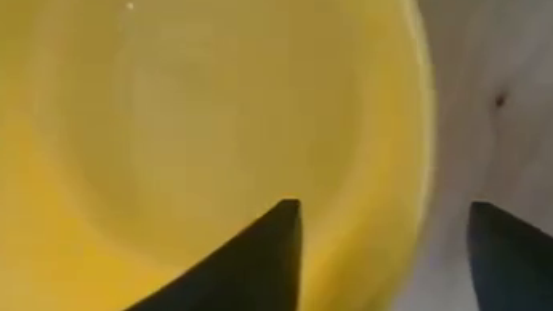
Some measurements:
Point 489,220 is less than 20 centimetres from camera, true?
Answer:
Yes
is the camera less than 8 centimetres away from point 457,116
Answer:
No
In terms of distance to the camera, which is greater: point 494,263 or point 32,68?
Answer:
Point 32,68
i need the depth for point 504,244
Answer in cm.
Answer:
~8.6 centimetres
